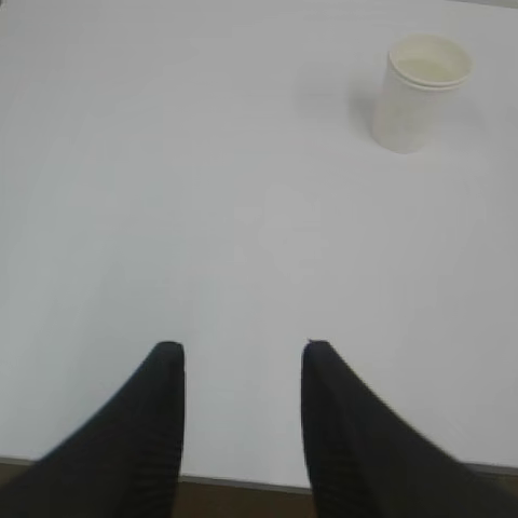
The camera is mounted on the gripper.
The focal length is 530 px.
Q: Is the tool tip left of the paper cup?
A: Yes.
Q: Determine if the end effector, advanced 21 cm along its pointing direction, would still be short of the paper cup.
A: Yes.
Q: How should the TCP move vertically in its camera image, up or down, to point straight at the paper cup?
A: Up.
